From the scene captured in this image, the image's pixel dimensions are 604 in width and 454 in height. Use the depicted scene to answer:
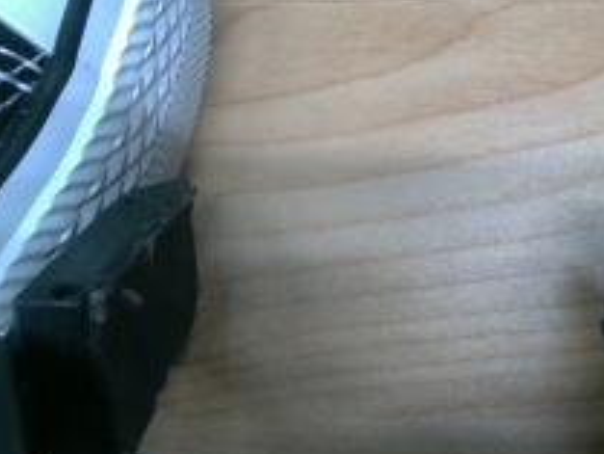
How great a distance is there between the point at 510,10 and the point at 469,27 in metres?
0.011

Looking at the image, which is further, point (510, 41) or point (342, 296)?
point (510, 41)

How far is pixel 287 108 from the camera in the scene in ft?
0.411

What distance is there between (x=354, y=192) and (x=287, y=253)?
17mm

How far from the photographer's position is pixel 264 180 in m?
0.119

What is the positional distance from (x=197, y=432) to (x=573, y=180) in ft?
0.263

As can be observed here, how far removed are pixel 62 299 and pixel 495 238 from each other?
7.6 centimetres

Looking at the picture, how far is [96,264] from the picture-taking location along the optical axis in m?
0.067

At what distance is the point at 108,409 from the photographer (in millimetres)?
66

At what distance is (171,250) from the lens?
81mm

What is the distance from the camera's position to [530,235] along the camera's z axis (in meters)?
0.111

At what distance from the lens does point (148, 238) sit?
0.241ft

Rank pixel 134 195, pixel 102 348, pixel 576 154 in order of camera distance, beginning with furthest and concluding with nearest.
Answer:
pixel 576 154 > pixel 134 195 > pixel 102 348

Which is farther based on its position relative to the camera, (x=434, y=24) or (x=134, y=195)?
(x=434, y=24)

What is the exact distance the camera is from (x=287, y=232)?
11.4 centimetres

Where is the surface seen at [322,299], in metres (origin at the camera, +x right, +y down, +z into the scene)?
(0.004, 0.012, 0.108)

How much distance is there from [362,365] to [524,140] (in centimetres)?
5.4

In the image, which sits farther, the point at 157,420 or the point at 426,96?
the point at 426,96

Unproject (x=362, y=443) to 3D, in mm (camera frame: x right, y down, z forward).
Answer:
(10, 34, 98)

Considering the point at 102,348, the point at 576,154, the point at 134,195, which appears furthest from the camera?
the point at 576,154

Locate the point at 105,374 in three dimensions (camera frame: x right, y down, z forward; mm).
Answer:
(-19, 15, 64)

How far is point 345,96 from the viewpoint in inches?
4.95

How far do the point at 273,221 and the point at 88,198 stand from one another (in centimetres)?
3.5
